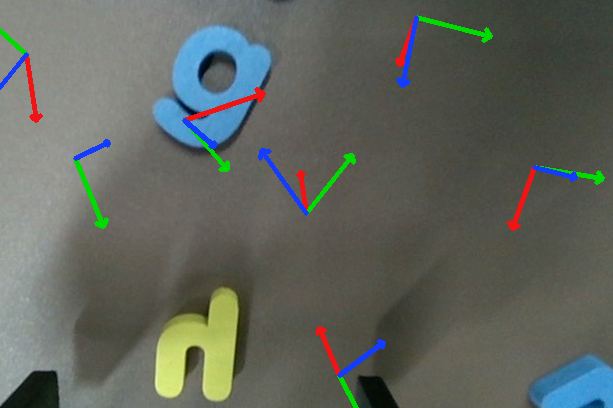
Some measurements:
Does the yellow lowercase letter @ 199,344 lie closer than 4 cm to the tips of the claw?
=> Yes.
